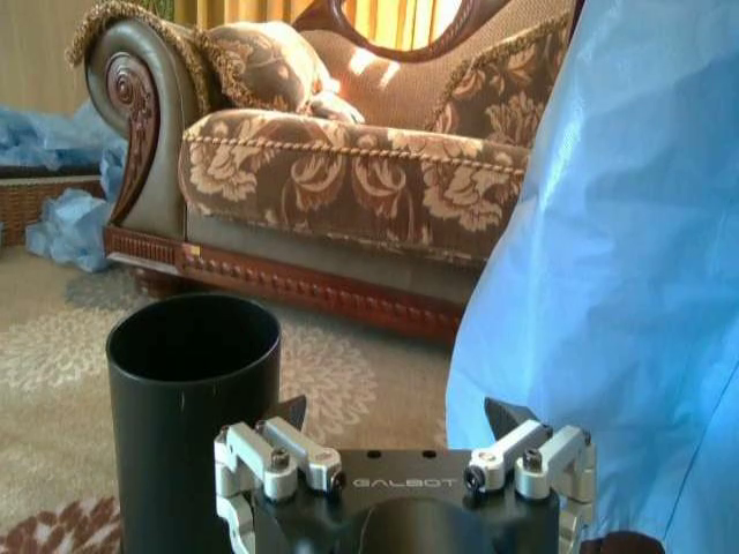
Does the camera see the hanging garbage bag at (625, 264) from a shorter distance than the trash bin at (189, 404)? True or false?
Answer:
true
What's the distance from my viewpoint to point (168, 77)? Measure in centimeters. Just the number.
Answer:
101.0
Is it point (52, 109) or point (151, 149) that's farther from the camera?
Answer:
point (52, 109)
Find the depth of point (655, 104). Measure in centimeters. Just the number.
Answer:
19.4
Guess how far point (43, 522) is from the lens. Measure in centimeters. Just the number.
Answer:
56.6
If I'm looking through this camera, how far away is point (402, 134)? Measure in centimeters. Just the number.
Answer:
92.7
